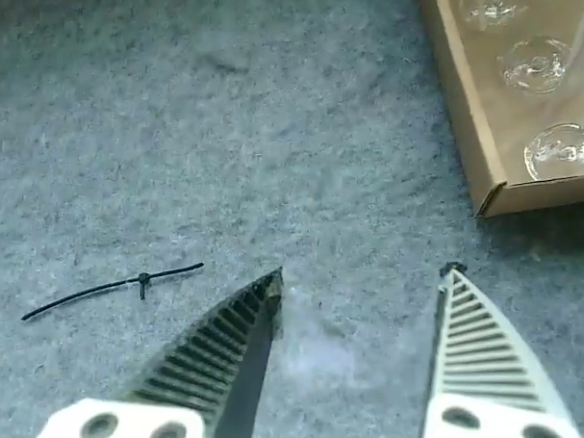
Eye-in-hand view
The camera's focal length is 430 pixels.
The estimated depth of the carpet seen at (x=227, y=132) from the camera is 25 centimeters.
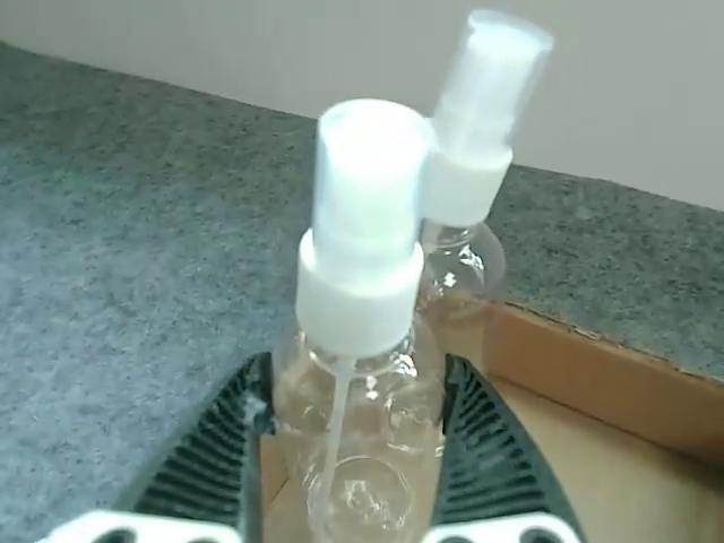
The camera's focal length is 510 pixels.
The estimated depth of the point at (x=654, y=33) from the camera is 25 centimeters.
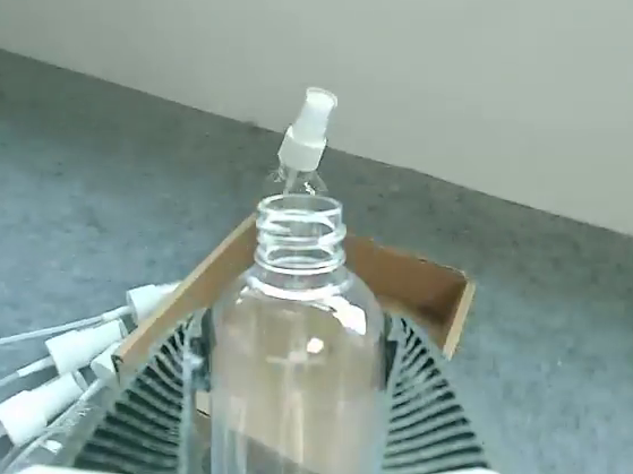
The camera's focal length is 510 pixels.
The estimated depth of the pale wall seen at (x=482, y=70) from the camera is 40 centimeters.
